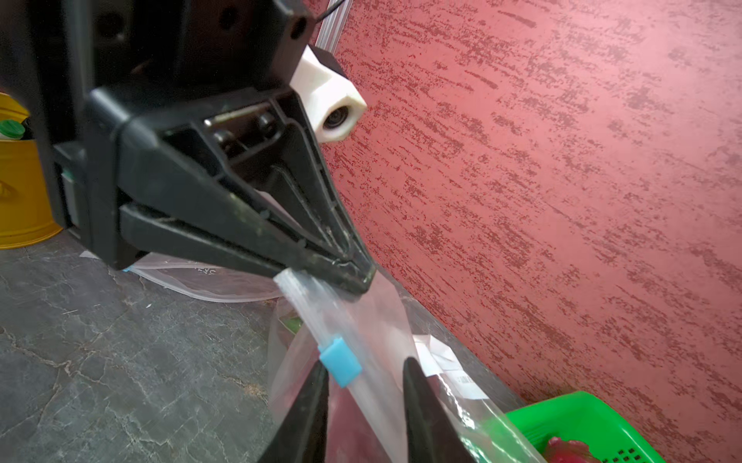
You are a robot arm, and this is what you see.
<question>sideways offset the basket at column 573, row 417 vs gripper
a) right: 28.4 centimeters
b) left: 28.4 centimeters</question>
<answer>a) right: 28.4 centimeters</answer>
<question>Ignoring left-right and up-down, how far ahead of the fingers along the tool axis is the basket at column 573, row 417?
a) 15.1 centimeters
b) 25.9 centimeters
c) 44.5 centimeters
d) 76.5 centimeters</question>
<answer>a) 15.1 centimeters</answer>
